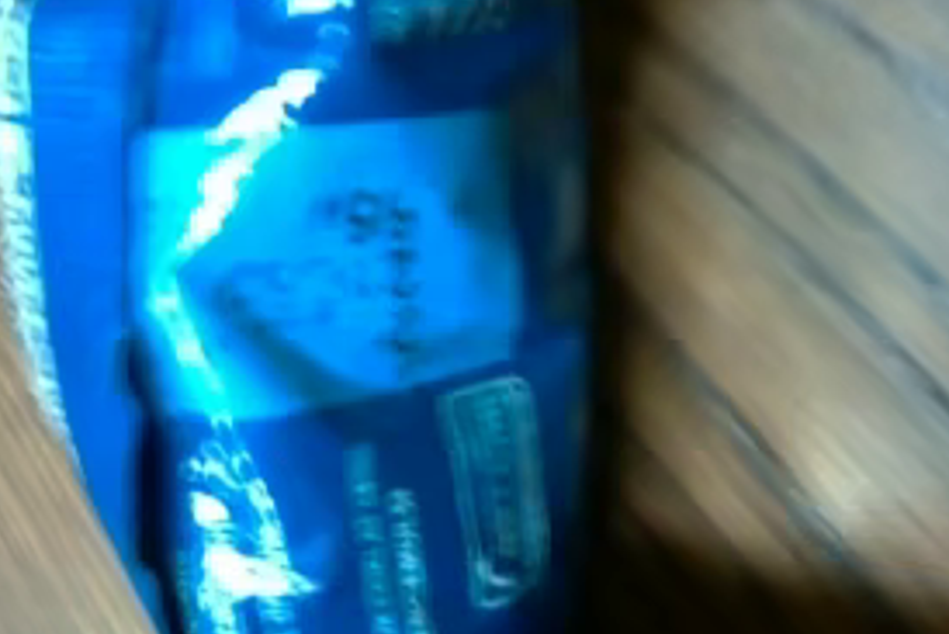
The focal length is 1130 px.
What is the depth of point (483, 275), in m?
0.069
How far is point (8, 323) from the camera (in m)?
0.151
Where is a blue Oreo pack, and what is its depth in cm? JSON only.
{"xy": [278, 112], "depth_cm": 6.4}
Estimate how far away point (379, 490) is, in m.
0.070
